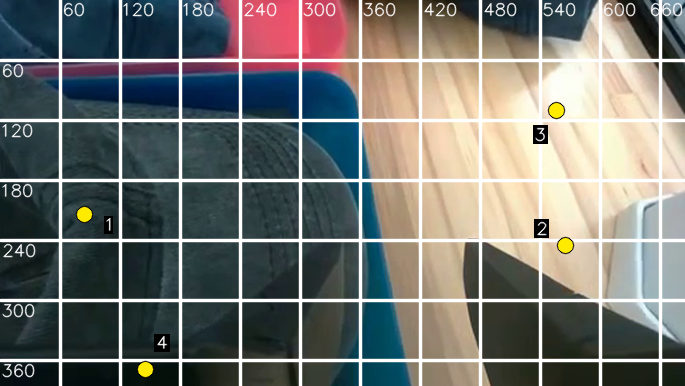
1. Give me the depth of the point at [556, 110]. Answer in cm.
31
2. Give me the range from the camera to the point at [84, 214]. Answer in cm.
12
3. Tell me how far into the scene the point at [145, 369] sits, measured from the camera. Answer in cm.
4
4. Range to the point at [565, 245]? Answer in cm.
26
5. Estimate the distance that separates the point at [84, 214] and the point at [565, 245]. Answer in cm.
26
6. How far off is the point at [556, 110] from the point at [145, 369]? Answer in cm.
33
